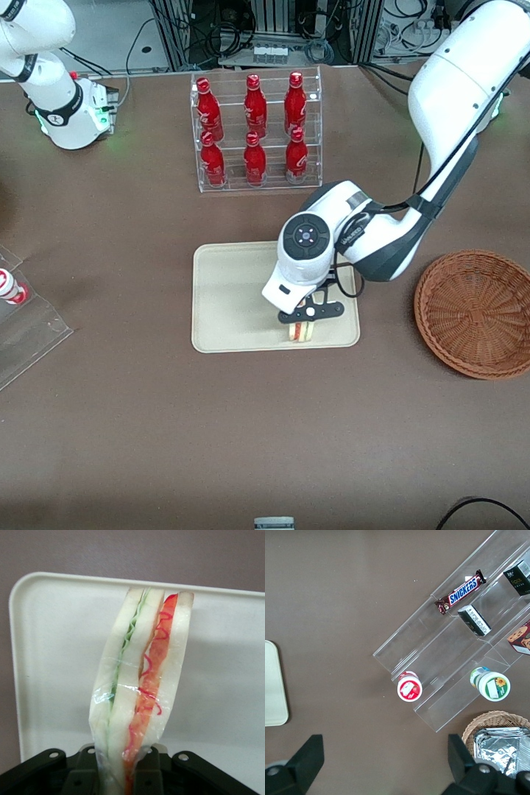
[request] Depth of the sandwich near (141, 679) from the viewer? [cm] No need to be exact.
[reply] 11
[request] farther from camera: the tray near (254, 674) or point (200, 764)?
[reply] tray near (254, 674)
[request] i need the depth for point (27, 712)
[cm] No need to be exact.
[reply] 25
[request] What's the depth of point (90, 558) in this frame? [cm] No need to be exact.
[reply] 20
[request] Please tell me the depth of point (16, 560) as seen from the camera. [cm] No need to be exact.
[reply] 21
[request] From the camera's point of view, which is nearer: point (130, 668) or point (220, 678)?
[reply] point (130, 668)
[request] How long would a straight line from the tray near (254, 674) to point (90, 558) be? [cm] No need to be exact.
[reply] 20
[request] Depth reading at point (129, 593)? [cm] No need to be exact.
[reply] 14
